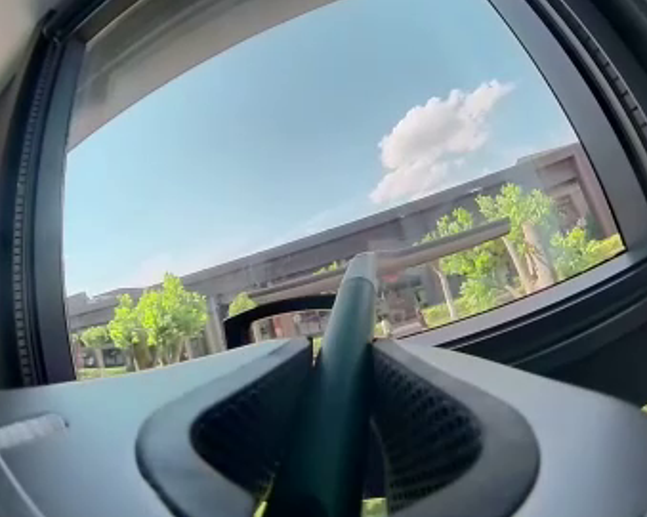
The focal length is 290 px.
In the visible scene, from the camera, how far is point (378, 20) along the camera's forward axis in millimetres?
347

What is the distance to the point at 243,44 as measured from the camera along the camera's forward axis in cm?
42.7

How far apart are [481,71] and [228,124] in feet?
1.331

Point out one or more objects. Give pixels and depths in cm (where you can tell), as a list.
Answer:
- handle (329, 430): 8.9 cm
- blade (277, 304)
- glass (315, 163)

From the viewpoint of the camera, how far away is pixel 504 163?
0.304m

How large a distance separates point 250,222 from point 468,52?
40.7 centimetres

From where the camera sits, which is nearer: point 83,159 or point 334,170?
point 334,170

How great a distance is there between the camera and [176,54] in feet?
1.558

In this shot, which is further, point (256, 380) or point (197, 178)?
point (197, 178)

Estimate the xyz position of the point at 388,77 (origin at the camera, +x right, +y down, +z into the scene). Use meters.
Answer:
(0.090, -0.255, 0.349)

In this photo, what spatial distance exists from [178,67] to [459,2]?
0.535 m

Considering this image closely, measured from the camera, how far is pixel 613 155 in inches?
6.80

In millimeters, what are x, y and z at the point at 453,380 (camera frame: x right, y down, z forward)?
(33, 33, 71)

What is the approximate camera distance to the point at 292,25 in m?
0.397

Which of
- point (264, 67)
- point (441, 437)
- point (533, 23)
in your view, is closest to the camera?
point (441, 437)

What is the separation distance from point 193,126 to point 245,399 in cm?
51.8

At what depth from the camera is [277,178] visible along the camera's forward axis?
417mm

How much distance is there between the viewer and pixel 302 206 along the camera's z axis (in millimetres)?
406
